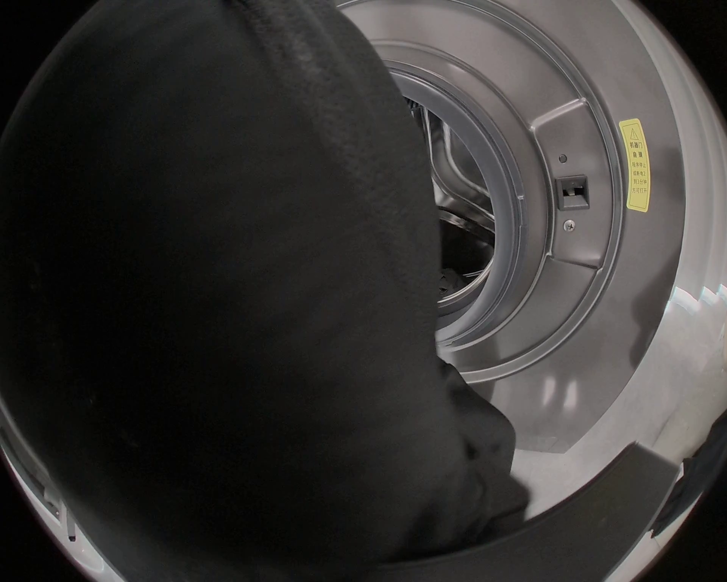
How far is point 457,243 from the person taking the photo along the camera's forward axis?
438mm

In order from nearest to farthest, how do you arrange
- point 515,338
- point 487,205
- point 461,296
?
point 515,338
point 461,296
point 487,205

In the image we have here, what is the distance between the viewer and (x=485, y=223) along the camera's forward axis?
357mm

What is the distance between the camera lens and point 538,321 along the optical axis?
13.4 centimetres

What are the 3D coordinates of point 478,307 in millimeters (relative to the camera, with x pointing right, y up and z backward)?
(103, -15, -163)

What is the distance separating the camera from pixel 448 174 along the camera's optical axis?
332mm

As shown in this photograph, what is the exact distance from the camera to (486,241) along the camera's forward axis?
38.3cm

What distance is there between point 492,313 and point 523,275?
46 mm

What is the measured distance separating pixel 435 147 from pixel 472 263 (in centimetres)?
28.1

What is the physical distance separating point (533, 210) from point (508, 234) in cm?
2.4

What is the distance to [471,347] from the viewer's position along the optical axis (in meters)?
0.197

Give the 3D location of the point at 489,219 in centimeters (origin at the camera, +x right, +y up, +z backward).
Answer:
(25.6, 14.7, -34.8)

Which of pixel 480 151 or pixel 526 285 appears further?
pixel 526 285

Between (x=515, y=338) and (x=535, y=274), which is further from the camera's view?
(x=515, y=338)

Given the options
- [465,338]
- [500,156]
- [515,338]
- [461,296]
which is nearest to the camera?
[500,156]

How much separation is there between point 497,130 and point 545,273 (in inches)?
4.06

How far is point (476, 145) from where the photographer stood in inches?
3.70

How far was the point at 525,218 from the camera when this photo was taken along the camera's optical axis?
10.2 centimetres

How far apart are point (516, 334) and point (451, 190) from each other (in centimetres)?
31.2

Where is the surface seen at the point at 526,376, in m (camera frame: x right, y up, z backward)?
(0.174, -0.093, -0.164)

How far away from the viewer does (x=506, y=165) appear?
91 mm

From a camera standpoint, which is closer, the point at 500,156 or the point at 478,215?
the point at 500,156

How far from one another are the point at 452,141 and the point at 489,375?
396 millimetres
